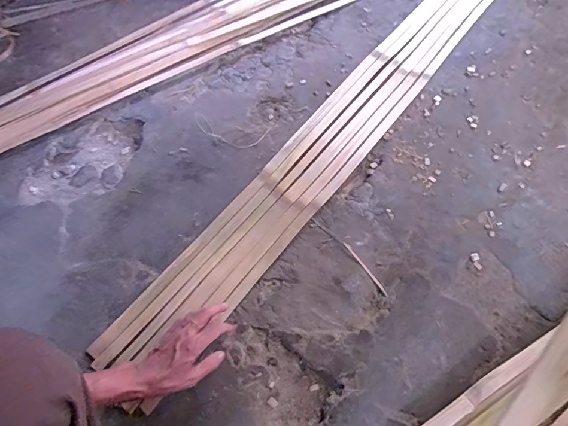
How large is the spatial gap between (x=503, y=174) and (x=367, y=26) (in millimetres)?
489

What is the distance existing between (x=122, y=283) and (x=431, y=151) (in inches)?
25.43

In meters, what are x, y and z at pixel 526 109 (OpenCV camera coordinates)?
(0.521, -0.223, 0.850)

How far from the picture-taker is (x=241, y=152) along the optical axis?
802 millimetres

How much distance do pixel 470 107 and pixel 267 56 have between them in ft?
1.55

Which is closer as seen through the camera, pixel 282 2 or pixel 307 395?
pixel 307 395

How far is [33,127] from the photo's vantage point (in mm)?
795

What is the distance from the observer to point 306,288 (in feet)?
2.21

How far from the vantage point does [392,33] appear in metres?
0.96

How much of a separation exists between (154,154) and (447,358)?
65.2 cm

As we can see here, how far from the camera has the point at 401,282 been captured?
2.204ft

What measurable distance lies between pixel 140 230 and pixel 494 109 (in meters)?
0.77

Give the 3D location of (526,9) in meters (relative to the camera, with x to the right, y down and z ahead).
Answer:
(0.628, -0.528, 1.025)

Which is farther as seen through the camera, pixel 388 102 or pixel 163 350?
pixel 388 102

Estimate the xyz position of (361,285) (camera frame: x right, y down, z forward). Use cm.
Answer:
(13.3, 12.5, 67.4)

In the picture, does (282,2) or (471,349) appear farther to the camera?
(282,2)

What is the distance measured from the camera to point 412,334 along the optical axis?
2.073ft

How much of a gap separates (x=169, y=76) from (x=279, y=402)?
708 millimetres

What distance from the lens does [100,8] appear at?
3.444 ft

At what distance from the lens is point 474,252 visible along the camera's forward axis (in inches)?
27.56

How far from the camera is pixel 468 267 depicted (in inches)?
27.17

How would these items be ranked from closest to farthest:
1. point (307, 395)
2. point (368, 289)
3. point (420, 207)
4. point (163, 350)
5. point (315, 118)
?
point (163, 350)
point (307, 395)
point (368, 289)
point (420, 207)
point (315, 118)

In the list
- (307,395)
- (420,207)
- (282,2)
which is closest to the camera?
(307,395)
